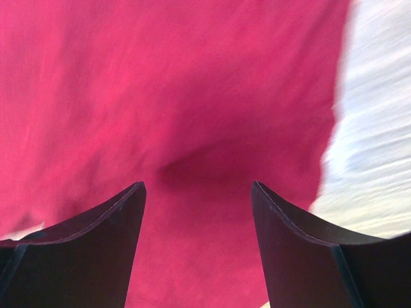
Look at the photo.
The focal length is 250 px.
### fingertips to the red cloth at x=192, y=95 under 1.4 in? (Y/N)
N

